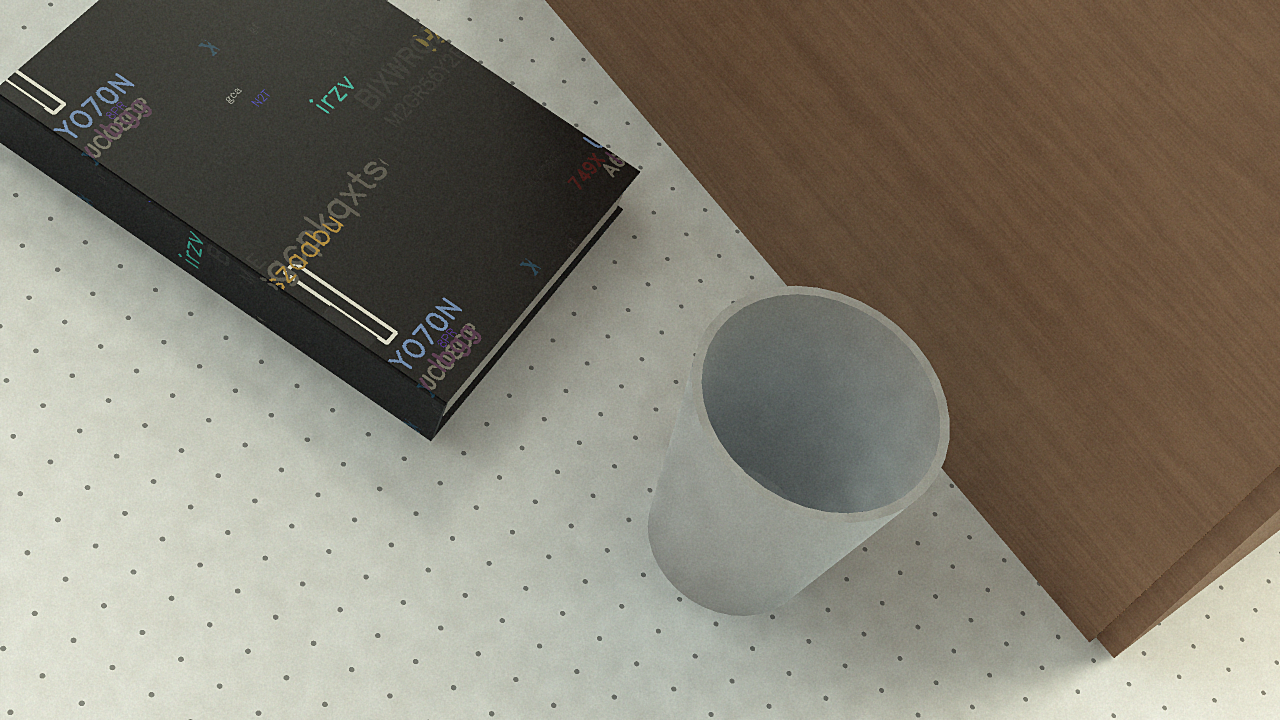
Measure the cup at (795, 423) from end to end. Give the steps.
Real size ≈ 10.6 cm
Endpoints: (649, 539), (907, 335)
Apparent size = √((907 - 649)² + (539 - 335)²) = 329 px
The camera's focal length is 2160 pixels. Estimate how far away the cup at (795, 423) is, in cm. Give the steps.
Distance from the camera = focal length · real size / apparent size = 2160 · 10.6 / 329 = 69.6 cm
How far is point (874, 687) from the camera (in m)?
0.686
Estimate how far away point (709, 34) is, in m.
0.731
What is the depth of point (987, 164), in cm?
65.4
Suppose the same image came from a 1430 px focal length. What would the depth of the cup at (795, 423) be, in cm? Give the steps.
Distance from the camera = focal length · real size / apparent size = 1430 · 10.6 / 329 = 46.1 cm
